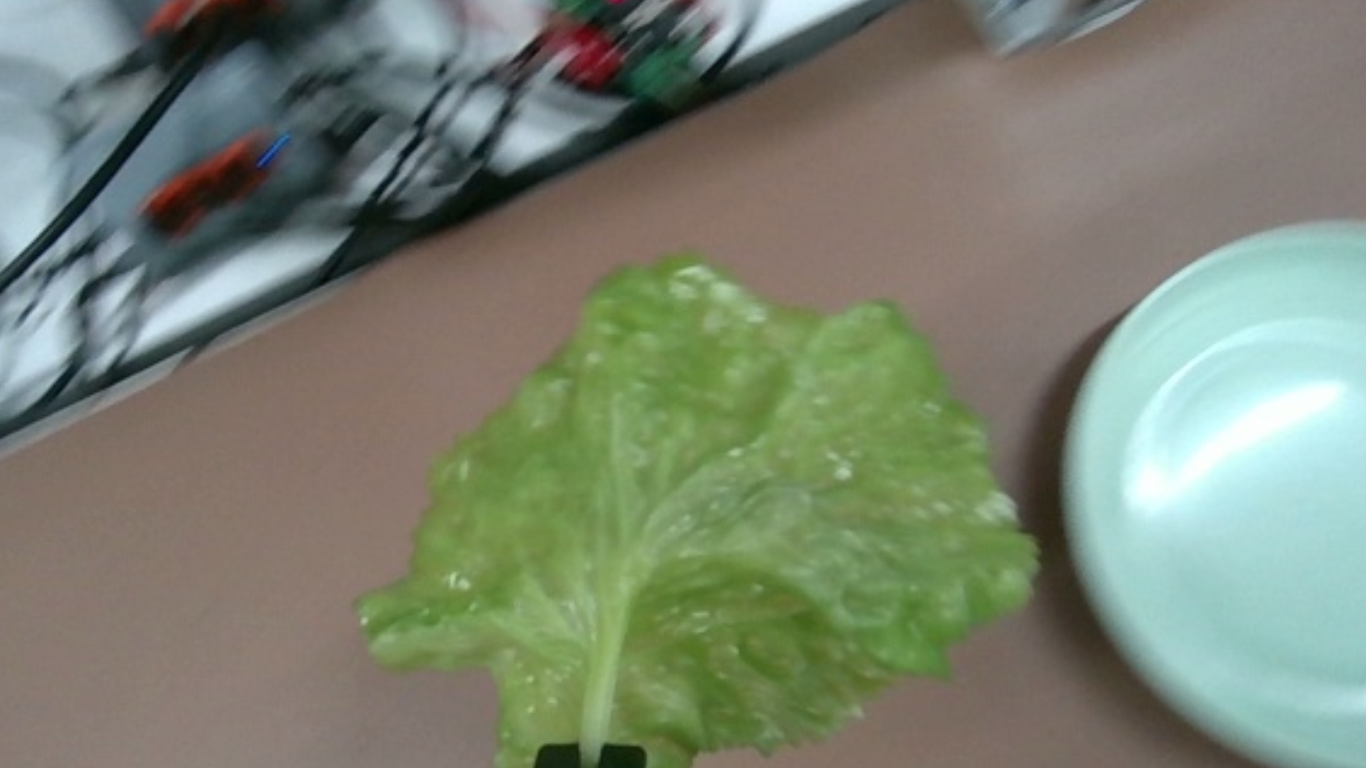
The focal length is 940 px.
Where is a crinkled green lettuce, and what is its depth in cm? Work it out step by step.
Location: (727, 519)
Endpoints: (500, 767), (916, 334)
Span in the image = sqrt((916 - 500)**2 + (767 - 334)**2) = 600 px
Real span ~ 11.5 cm
Distance = focal length * real span / span in the image = 940 * 11.5 / 600 = 18.0 cm
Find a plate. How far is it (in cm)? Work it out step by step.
Location: (1238, 444)
Endpoints: (1238, 243), (1238, 749)
Span in the image = 749 - 243 = 506 px
Real span ~ 18.5 cm
Distance = focal length * real span / span in the image = 940 * 18.5 / 506 = 34.4 cm
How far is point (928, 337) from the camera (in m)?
0.381
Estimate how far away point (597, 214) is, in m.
0.405
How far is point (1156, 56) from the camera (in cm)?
39.7
